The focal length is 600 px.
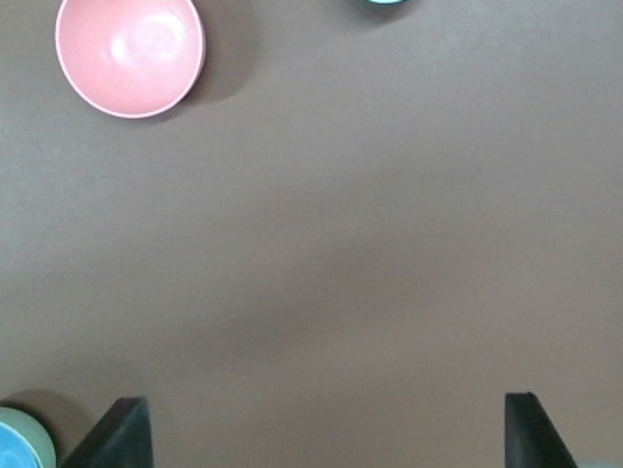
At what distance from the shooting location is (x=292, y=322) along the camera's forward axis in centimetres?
63.0

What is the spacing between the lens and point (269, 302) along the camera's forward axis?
629 millimetres

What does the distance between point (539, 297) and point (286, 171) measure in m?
0.276

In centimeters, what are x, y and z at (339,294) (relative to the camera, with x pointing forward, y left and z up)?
(61.3, -2.9, -6.0)

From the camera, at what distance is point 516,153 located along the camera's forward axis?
0.545m

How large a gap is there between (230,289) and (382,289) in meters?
0.156

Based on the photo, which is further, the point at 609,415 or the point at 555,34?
the point at 609,415

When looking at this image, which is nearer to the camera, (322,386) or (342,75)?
(342,75)

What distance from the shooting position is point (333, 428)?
2.138 feet

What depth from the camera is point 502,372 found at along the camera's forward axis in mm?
602

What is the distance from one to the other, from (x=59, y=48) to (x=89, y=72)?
3.2 centimetres

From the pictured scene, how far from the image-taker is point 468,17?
52.3cm

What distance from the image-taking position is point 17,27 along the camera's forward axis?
603 mm

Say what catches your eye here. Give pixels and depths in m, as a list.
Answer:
- green bowl (27, 436): 0.664 m

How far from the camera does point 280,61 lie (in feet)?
1.851

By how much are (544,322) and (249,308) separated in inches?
11.69

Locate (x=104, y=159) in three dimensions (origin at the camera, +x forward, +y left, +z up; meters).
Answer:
(0.621, 0.206, 0.076)
